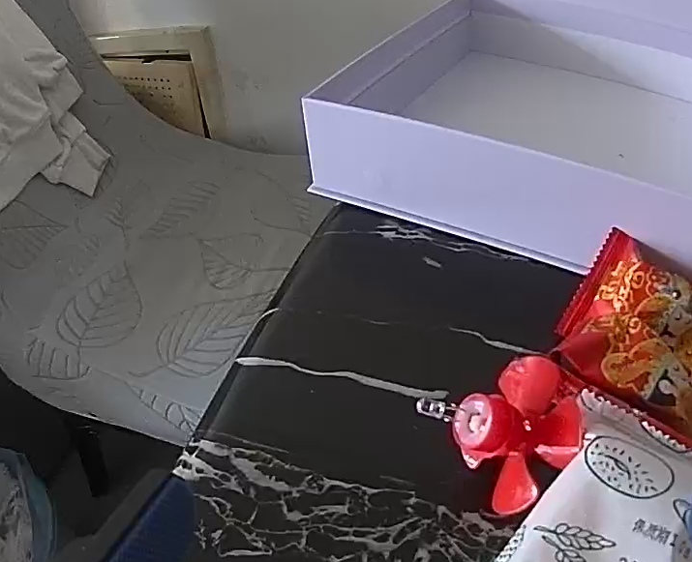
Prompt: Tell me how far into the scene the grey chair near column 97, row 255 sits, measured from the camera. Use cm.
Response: Somewhere near 73.6 centimetres.

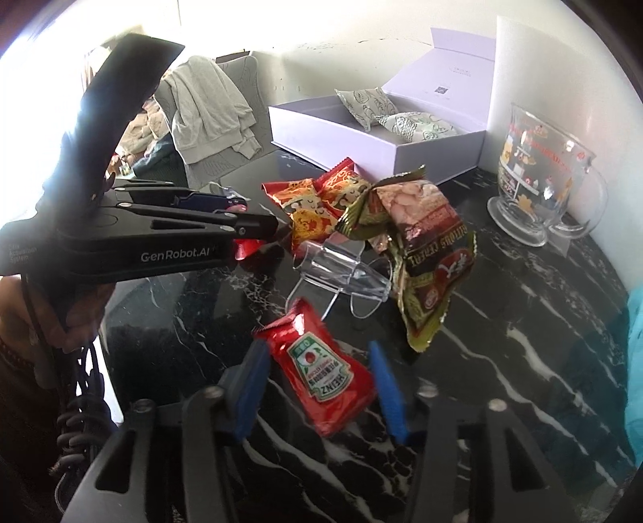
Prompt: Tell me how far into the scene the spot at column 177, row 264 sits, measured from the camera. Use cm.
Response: Somewhere near 9.4 centimetres.

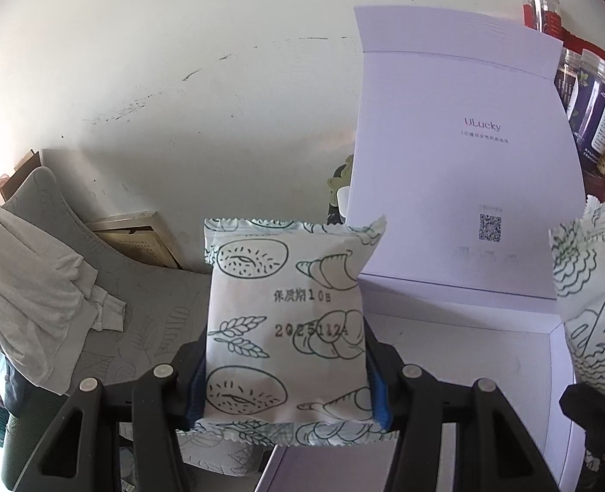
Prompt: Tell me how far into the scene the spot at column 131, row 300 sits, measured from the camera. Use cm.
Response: Somewhere near 57.2 centimetres.

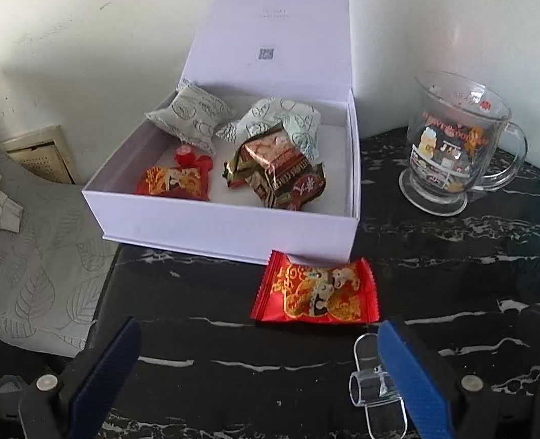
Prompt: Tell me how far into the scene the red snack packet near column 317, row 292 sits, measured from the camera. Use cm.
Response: Somewhere near 20.5 centimetres.

